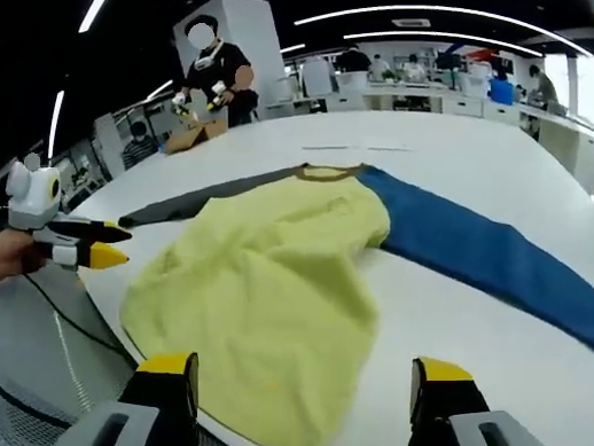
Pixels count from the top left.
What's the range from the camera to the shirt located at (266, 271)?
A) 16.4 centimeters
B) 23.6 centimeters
B)
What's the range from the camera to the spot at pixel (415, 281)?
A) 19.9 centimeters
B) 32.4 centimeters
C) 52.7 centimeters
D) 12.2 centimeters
A)
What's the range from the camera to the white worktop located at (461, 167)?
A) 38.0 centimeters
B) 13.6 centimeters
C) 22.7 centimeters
A)
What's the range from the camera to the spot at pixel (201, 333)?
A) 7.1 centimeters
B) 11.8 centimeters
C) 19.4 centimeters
C)
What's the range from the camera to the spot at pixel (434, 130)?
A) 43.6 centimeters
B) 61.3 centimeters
B)
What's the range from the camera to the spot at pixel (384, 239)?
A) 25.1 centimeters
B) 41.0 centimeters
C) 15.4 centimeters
A)
